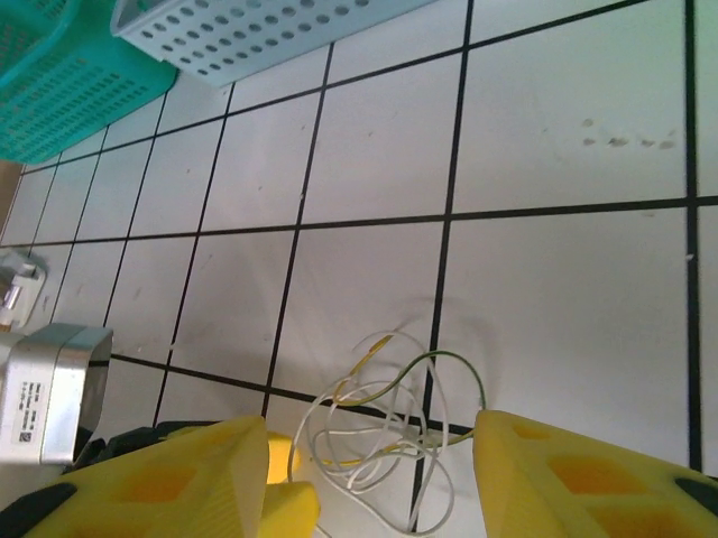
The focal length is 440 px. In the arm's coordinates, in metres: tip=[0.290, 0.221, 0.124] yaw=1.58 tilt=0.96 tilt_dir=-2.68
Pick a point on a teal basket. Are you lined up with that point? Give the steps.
Teal basket: pixel (71, 77)
Where the gripper would land, going straight down: (513, 438)
Offset right in the image ≈ -0.305 m
Offset up in the image ≈ 0.291 m
Image right, in the arm's axes = (cos(yaw), sin(yaw)) = (cos(1.58), sin(1.58)) = (-0.009, 1.000)
Image up, in the arm's axes = (-sin(yaw), cos(yaw)) = (-1.000, -0.009)
Move = offset right · image right + offset up · image up = -0.305 · (-0.009, 1.000) + 0.291 · (-1.000, -0.009) = (-0.288, -0.308) m
Goal = tip + move = (0.290, 0.221) + (-0.288, -0.308) = (0.002, -0.087) m
Length of the move = √((-0.288)² + (-0.308)²) = 0.422 m
Lined up (within 0.02 m)? 0.422 ≥ 0.02, so no
